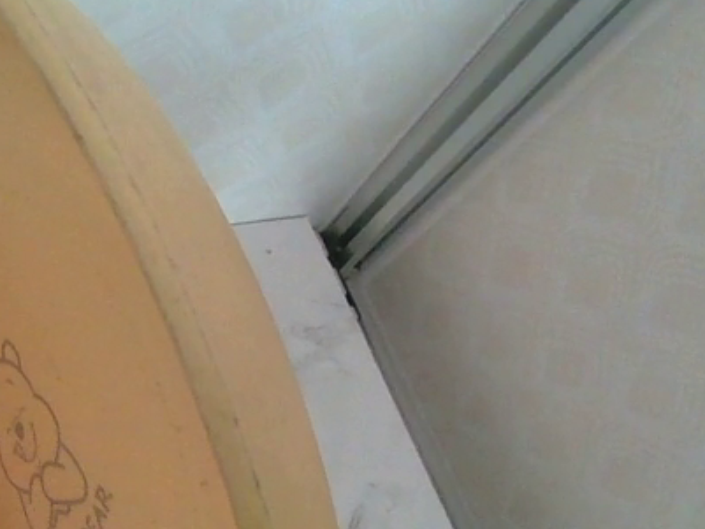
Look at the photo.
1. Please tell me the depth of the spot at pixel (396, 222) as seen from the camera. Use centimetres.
Approximately 45.1 cm
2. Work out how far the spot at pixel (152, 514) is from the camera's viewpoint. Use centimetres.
Approximately 11.3 cm
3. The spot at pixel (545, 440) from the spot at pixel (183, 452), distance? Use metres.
Approximately 0.343 m
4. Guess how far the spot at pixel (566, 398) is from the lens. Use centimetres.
Approximately 39.5 cm
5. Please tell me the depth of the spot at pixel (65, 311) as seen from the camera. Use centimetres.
Approximately 11.6 cm
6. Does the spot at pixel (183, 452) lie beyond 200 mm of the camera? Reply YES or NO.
NO
